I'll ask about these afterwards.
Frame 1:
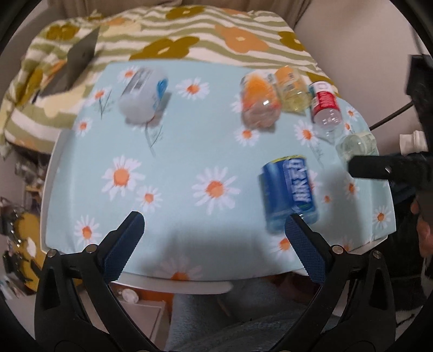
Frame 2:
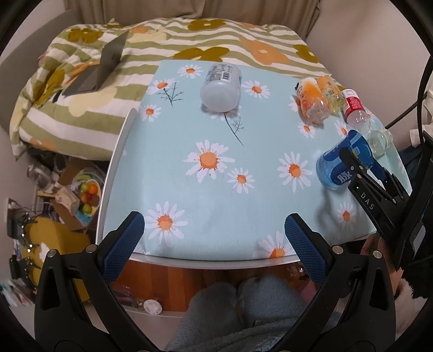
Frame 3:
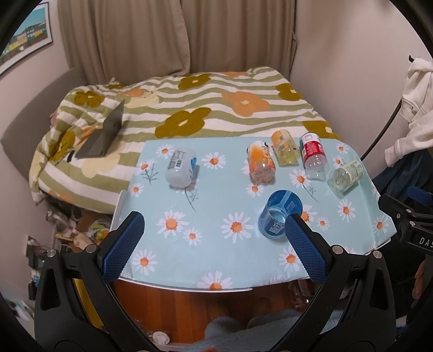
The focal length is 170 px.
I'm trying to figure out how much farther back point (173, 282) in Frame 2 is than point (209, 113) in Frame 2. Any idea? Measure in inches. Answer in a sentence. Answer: My estimate is 18.1 in.
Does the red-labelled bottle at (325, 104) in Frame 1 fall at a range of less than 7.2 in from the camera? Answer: no
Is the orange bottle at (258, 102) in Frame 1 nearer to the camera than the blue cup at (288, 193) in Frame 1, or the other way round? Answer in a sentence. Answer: The blue cup is the nearer one.
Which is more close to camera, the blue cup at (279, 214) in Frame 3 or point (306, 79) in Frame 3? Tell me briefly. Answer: Going with the blue cup at (279, 214) in Frame 3.
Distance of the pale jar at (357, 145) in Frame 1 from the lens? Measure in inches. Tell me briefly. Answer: Depth: 9.7 in.
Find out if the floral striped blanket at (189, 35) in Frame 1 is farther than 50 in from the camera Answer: no
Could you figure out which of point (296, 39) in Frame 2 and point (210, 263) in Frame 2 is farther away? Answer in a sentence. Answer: Point (296, 39) in Frame 2 is deeper.
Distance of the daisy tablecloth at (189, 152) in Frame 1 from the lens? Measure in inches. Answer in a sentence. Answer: The camera is 9.3 in from the daisy tablecloth at (189, 152) in Frame 1.
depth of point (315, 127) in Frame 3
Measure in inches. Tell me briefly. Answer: Roughly 25.4 in.
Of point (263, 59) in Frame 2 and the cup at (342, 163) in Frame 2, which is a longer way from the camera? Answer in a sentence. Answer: Point (263, 59) in Frame 2 is farther.
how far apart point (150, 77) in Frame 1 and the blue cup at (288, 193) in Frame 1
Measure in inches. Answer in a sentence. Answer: I'd say 9.4 in.
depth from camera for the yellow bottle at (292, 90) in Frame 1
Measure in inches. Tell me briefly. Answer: 10.0 in or so.
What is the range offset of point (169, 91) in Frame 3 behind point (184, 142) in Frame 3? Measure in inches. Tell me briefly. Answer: 24.8 in more distance.
